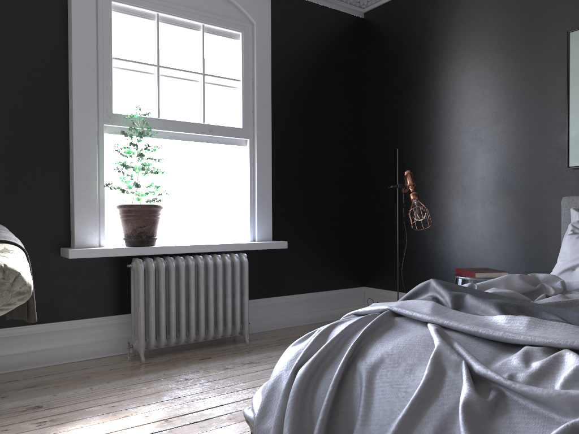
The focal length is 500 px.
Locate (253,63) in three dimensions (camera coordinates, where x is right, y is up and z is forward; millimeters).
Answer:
(-348, 1591, 4859)

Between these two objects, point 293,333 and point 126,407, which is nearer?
point 126,407

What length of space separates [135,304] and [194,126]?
5.36ft

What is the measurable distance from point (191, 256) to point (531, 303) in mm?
2907

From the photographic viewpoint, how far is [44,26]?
3.87 metres

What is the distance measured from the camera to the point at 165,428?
2.72 meters

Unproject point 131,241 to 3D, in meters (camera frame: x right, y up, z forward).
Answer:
(-1.27, -0.12, 4.04)

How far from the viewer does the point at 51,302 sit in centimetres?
392

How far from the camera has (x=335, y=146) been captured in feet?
18.4

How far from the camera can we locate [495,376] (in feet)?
5.24

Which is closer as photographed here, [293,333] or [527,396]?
[527,396]

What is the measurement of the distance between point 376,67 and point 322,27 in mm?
766

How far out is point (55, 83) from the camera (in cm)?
392

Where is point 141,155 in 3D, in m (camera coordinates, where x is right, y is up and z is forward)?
(-1.17, 0.56, 3.95)

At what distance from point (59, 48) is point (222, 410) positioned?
3020 mm

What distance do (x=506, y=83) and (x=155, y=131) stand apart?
311cm

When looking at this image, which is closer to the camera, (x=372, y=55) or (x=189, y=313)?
(x=189, y=313)

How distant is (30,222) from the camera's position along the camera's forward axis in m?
3.84

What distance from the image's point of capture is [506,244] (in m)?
4.43

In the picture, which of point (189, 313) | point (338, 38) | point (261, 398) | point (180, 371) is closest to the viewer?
point (261, 398)

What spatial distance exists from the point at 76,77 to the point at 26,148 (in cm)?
67

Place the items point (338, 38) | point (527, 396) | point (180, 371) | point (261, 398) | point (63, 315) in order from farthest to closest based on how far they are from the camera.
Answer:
1. point (338, 38)
2. point (63, 315)
3. point (180, 371)
4. point (261, 398)
5. point (527, 396)

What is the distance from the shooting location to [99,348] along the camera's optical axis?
4.10 metres
